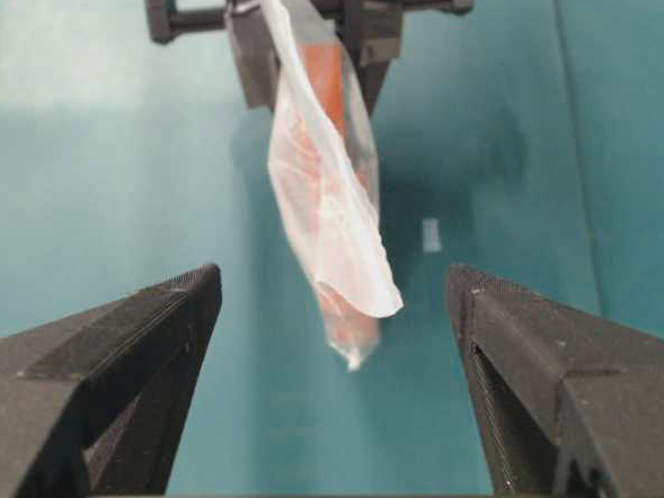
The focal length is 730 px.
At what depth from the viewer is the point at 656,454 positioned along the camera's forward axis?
0.249 feet

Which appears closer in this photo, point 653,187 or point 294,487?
point 294,487

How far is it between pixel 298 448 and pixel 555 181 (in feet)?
0.653

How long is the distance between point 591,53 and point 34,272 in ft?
1.101

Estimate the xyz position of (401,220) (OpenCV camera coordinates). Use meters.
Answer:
(0.038, -0.016, 0.398)

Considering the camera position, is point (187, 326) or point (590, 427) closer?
point (590, 427)

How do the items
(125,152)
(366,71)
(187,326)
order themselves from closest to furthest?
(187,326), (366,71), (125,152)

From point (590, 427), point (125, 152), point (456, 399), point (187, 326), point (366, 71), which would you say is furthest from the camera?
point (125, 152)

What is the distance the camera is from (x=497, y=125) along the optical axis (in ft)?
1.354

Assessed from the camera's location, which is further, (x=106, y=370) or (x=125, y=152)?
(x=125, y=152)

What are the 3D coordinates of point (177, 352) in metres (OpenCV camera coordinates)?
(-0.028, 0.019, 0.133)

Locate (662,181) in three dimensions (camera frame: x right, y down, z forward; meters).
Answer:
(0.181, -0.037, 0.401)

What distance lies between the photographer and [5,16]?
44.0cm

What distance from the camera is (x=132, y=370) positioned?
0.110 metres

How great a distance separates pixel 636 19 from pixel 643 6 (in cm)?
1.0

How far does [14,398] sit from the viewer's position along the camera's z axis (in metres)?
0.086

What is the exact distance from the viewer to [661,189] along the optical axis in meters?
0.400

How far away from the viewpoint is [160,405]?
128 mm

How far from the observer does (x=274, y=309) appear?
38.5 centimetres

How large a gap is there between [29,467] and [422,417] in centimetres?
30.7

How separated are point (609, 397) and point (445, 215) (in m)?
0.319

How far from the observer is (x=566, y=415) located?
91mm

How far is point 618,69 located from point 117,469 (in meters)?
0.389
